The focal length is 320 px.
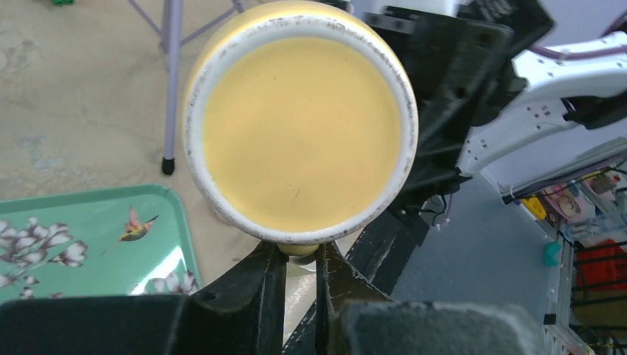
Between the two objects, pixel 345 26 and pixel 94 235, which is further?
pixel 94 235

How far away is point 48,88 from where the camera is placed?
1.516 feet

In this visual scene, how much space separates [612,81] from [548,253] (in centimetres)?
71.6

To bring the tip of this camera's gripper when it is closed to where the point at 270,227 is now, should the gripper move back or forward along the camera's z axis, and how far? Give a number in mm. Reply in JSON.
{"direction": "back", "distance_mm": 64}

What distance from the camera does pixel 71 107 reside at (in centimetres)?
46.6

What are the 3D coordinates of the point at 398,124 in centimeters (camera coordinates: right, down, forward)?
(2.0, -1.4, 8.1)

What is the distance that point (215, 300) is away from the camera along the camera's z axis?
6.7cm

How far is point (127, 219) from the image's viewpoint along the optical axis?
439mm

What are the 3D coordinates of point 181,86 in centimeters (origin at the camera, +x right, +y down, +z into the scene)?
(-24.7, -16.9, 56.9)

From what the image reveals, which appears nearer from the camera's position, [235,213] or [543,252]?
[235,213]

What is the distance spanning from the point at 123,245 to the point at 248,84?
44.5cm

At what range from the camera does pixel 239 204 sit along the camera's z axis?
3.16 inches

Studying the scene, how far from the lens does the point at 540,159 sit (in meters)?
0.82

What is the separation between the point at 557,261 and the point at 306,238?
3.532 feet

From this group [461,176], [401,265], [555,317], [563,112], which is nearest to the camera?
[563,112]

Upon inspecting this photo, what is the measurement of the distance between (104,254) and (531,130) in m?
0.63

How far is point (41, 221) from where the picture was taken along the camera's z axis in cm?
39.2

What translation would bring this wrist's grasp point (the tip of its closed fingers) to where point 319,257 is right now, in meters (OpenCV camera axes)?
(0.008, 0.000, -0.047)

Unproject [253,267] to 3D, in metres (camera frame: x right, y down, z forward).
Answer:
(-0.019, 0.026, 0.093)

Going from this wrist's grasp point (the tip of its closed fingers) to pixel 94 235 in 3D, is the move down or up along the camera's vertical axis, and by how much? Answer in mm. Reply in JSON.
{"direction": "down", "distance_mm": 48}

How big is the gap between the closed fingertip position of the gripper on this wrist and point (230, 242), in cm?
38.2

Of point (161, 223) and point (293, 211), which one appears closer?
point (293, 211)

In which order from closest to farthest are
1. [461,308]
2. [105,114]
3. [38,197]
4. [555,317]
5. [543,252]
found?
[461,308] → [38,197] → [105,114] → [555,317] → [543,252]

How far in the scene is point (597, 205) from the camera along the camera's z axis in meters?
1.00

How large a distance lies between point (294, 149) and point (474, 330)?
5.5 cm

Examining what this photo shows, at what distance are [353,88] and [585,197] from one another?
1319mm

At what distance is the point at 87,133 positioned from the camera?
0.46 m
